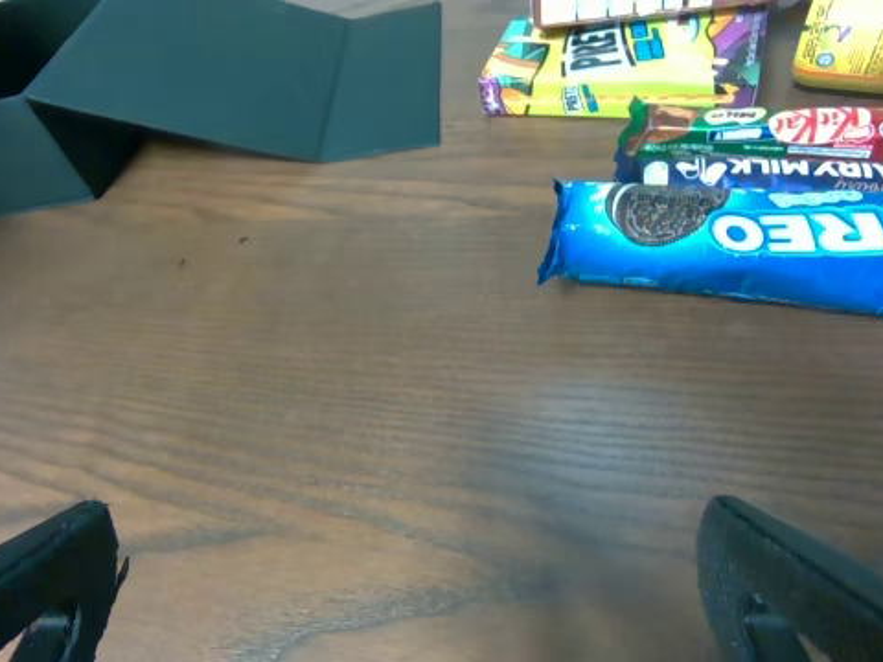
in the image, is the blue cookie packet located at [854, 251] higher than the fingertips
yep
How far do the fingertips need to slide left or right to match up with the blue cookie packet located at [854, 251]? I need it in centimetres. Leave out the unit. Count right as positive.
16.4
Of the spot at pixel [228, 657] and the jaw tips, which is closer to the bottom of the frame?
the spot at pixel [228, 657]
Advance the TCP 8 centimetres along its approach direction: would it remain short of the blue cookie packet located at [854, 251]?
yep
